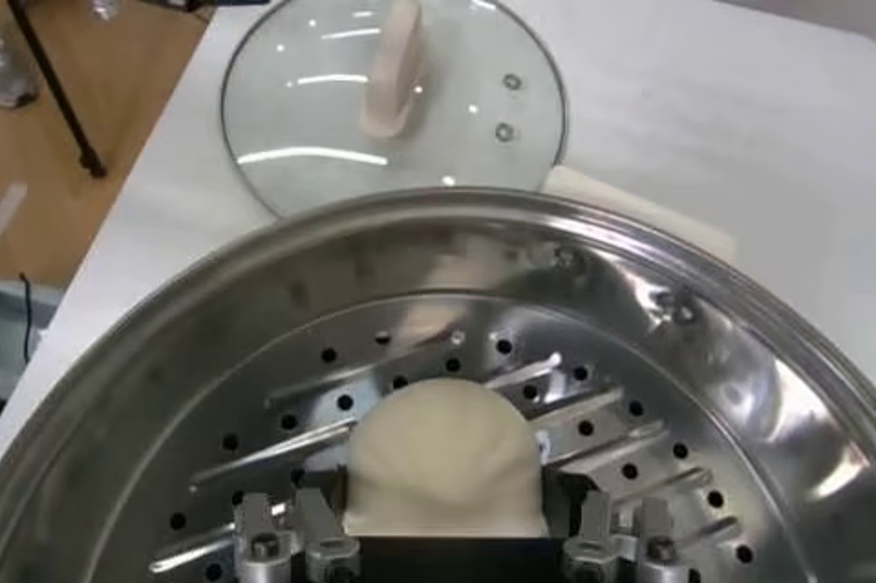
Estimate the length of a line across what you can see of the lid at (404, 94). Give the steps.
True size ≈ 27.9 cm
Edges: (222, 114), (558, 79)
Apparent size = √((558 - 222)² + (114 - 79)²) = 338 px
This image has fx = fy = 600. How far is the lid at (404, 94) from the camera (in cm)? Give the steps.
Distance = focal length × true size / apparent size = 600 × 27.9 / 338 = 49.5 cm
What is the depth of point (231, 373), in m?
0.251
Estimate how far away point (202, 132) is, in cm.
48.0
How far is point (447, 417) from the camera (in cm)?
23.7
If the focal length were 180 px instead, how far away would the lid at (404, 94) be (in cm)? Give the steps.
Distance = focal length × true size / apparent size = 180 × 27.9 / 338 = 14.9 cm
